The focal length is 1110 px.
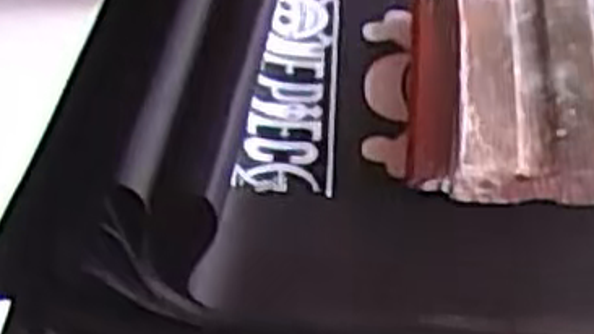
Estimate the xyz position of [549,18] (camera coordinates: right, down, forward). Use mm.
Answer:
(153, -90, 666)

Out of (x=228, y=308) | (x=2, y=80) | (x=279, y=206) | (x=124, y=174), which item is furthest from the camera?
(x=2, y=80)

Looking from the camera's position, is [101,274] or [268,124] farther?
[268,124]

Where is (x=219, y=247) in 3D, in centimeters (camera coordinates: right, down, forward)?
(-3.9, 4.1, 56.9)

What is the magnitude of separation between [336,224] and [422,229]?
0.046 metres

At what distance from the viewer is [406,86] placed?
68.7cm

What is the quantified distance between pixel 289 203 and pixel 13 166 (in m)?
1.381

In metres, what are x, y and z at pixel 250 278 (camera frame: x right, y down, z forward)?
(-0.023, 0.055, 0.556)

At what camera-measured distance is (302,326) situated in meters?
0.542

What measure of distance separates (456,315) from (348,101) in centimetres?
18.6

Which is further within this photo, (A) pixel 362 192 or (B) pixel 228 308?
(A) pixel 362 192

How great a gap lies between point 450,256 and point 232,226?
11.6 cm

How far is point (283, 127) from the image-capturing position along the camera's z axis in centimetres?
65.2

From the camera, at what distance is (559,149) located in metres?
0.589

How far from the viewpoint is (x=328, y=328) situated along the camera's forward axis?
53.9 cm

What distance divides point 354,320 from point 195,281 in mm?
83

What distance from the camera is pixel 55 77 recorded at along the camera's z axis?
6.191 ft

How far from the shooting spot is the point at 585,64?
2.088ft

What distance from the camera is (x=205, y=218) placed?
0.498m

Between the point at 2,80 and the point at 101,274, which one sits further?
the point at 2,80

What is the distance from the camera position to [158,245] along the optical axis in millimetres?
519

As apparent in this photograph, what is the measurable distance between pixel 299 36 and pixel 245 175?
0.442 ft

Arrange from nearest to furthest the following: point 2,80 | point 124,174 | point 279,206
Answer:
point 124,174 → point 279,206 → point 2,80
